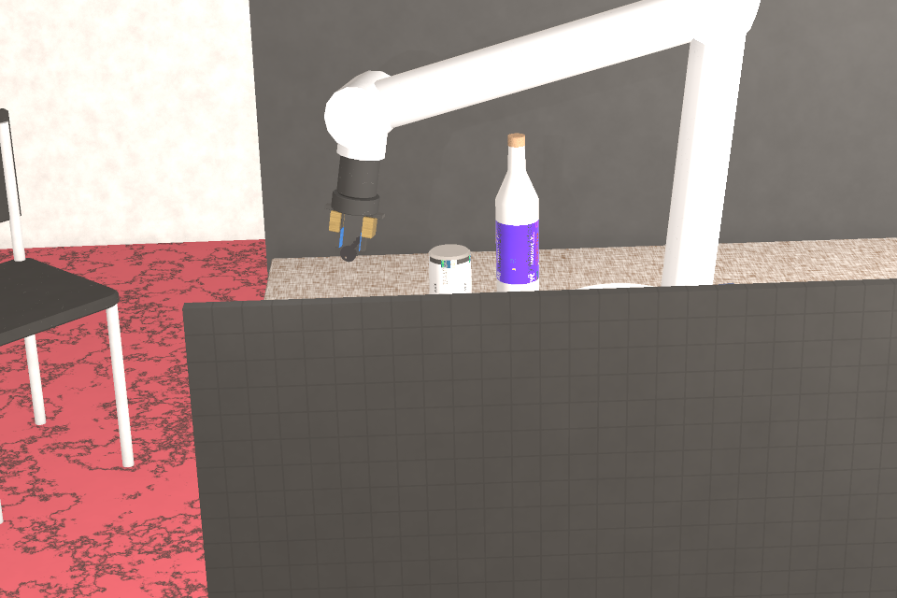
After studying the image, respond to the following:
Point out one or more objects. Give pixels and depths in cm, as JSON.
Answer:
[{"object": "bottle", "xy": [517, 224], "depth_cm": 282.3}]

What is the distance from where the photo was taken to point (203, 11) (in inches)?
210.71

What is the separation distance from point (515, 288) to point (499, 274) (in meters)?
0.04

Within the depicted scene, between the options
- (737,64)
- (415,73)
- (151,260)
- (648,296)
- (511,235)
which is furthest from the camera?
(151,260)

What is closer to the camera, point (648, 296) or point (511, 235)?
point (648, 296)

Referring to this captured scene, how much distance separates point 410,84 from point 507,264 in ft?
1.77

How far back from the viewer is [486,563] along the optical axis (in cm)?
211.4

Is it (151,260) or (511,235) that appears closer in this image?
(511,235)

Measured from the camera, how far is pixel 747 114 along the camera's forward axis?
120.72 inches

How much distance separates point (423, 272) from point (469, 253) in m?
0.24

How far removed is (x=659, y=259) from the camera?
10.118 feet

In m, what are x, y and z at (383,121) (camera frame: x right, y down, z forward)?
(-0.097, -0.264, 2.421)

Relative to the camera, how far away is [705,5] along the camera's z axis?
221.8 centimetres

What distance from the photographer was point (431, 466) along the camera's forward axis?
6.759 feet

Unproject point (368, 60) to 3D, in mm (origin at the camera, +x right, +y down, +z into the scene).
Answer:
(-148, -442, 3005)

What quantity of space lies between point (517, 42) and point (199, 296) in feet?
9.67

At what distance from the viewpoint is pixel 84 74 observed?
541.0cm

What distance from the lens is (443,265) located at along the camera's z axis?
9.192ft
